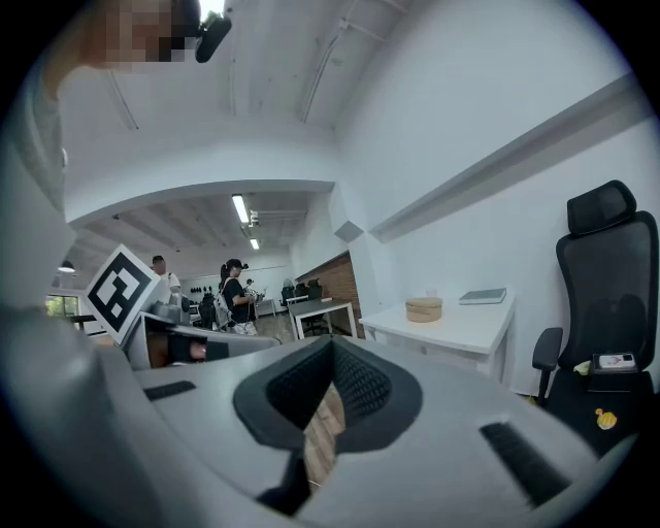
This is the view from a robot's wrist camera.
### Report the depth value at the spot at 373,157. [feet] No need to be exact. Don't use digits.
Four feet

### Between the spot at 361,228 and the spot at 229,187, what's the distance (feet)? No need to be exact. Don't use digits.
Five feet

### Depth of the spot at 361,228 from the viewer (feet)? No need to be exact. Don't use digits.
Five feet

